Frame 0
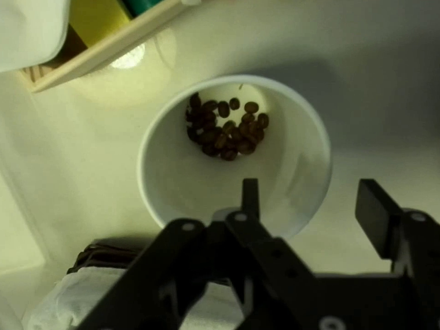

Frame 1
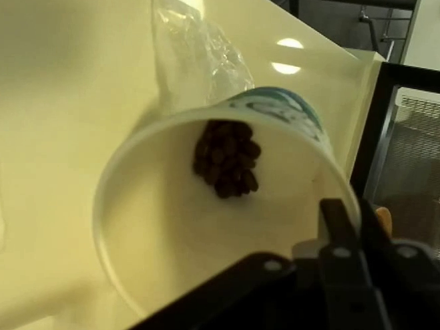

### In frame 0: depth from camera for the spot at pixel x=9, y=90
The spot at pixel x=9, y=90 lies at roughly 251 mm from the camera.

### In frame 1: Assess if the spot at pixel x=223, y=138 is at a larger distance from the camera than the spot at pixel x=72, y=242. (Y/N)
N.

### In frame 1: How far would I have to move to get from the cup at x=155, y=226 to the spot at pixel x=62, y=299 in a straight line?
The Euclidean distance from the cup at x=155, y=226 to the spot at pixel x=62, y=299 measures 302 mm.

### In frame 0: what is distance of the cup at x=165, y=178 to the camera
The camera is separated from the cup at x=165, y=178 by 185 mm.

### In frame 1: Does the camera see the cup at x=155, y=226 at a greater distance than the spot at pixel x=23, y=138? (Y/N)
N.

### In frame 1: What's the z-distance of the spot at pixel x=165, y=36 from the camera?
The spot at pixel x=165, y=36 appears at a camera distance of 455 mm.

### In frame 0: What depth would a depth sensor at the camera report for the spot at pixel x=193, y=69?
Along the camera's viewing axis, the spot at pixel x=193, y=69 is 244 mm out.

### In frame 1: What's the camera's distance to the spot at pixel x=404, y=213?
The distance between the lens and the spot at pixel x=404, y=213 is 990 mm.

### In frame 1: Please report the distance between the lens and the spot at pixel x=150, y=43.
The spot at pixel x=150, y=43 sits 450 mm from the camera.

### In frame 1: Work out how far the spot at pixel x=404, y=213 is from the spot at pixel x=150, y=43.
Going straight from the spot at pixel x=404, y=213 to the spot at pixel x=150, y=43 covers 730 mm.

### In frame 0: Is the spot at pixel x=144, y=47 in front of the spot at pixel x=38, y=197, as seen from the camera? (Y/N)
Y.

